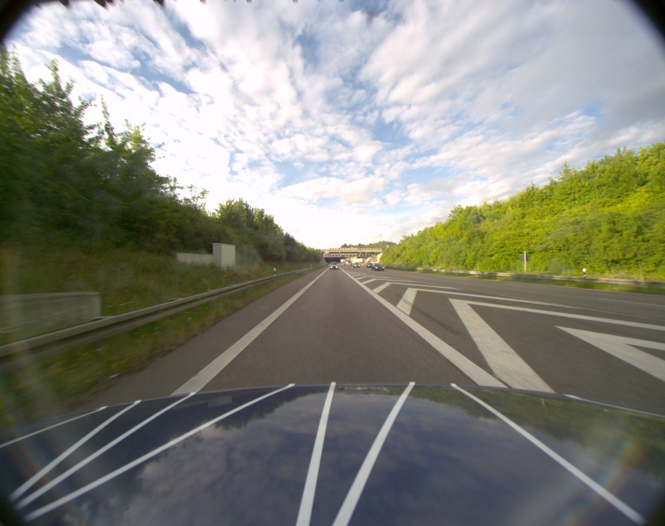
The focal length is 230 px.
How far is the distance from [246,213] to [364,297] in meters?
28.1

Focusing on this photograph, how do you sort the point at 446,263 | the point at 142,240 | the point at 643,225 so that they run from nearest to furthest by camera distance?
the point at 142,240
the point at 643,225
the point at 446,263

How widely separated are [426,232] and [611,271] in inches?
2319

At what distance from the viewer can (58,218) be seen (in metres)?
9.04

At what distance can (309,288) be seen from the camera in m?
15.9

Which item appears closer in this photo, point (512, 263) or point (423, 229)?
point (512, 263)

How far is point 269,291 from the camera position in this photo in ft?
44.8

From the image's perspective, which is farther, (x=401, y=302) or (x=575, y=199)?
(x=575, y=199)

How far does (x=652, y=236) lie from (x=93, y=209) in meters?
35.1

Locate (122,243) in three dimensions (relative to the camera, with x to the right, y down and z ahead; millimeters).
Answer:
(-10371, -1105, 11464)

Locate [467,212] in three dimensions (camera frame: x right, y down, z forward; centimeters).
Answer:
(2788, -1109, 4857)

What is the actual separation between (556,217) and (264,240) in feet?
123

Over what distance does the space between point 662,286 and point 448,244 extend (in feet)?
110

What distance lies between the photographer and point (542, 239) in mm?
25929

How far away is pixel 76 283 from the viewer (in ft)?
22.5

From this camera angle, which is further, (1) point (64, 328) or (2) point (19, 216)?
(2) point (19, 216)

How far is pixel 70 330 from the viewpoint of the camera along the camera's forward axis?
486 centimetres

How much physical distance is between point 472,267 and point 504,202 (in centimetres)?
2113

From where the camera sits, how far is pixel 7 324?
12.5 ft

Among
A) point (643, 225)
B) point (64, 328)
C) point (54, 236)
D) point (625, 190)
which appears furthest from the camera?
point (625, 190)

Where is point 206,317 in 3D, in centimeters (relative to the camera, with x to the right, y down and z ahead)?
(-383, 156, 703)

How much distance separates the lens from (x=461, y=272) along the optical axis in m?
30.7

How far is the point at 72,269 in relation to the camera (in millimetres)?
8034
